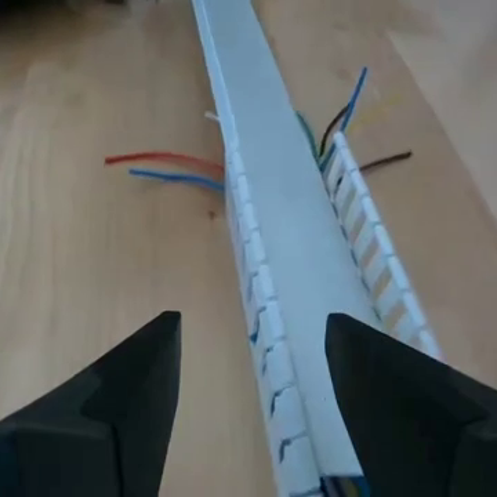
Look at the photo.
The long white slotted plastic channel at (308, 271) is positioned to the gripper's right.
In the gripper's forward direction, the gap from the tips to the long white slotted plastic channel at (308, 271) measures 5.6 centimetres.
